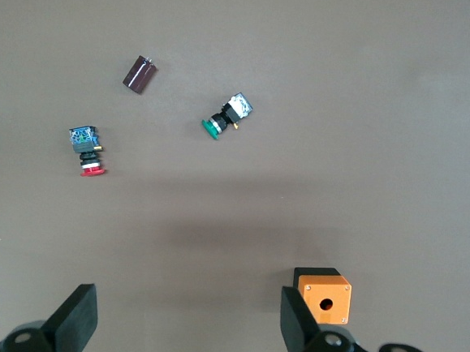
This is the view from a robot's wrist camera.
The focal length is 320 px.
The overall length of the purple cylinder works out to 2 inches.
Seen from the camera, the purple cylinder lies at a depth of 19 inches.
